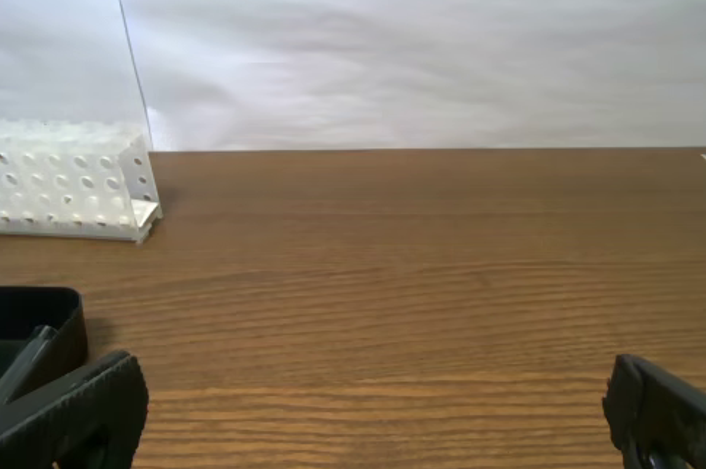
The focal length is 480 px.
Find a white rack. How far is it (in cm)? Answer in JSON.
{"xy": [28, 178], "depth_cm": 42.0}
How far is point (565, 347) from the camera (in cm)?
34.2
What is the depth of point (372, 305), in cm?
37.5
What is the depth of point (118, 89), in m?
0.566
